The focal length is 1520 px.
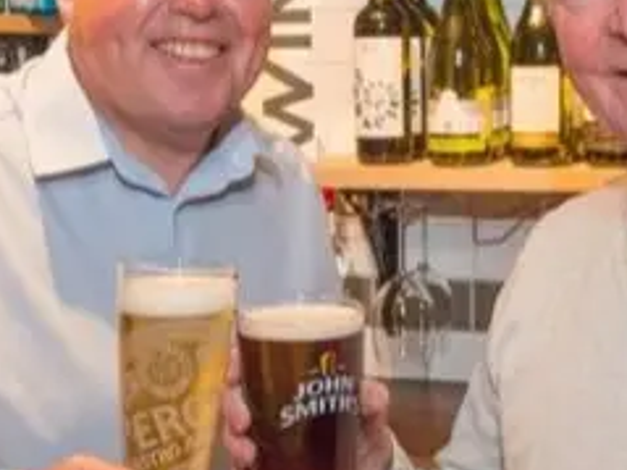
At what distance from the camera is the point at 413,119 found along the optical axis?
2.44 m

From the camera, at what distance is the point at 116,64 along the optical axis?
1.44m

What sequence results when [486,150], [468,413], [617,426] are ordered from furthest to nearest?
[486,150] → [468,413] → [617,426]

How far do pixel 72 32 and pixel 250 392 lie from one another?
48 cm

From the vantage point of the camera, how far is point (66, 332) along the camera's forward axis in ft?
4.74

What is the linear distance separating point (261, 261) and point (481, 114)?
2.84 ft

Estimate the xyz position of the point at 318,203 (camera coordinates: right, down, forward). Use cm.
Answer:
(1, -4, 171)

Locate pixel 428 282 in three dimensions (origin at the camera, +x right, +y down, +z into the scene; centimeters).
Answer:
(21, 8, 272)

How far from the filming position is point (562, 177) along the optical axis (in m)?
2.27

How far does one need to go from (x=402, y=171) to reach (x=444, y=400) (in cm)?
46

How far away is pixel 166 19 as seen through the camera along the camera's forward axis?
1.41 metres

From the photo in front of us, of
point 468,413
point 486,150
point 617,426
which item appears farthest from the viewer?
point 486,150

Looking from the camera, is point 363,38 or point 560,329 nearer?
point 560,329

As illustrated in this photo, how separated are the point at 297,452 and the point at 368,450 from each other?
0.19m

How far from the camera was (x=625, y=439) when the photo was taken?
4.20 ft

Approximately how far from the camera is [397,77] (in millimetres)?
2400

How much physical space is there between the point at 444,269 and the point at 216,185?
1.24m

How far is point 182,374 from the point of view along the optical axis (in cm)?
115

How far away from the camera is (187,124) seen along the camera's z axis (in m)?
1.45

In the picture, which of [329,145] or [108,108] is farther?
[329,145]

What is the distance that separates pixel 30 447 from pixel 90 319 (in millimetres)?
131

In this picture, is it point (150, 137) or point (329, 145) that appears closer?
point (150, 137)

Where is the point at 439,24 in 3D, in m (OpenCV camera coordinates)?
(0.21, -0.36, 2.56)
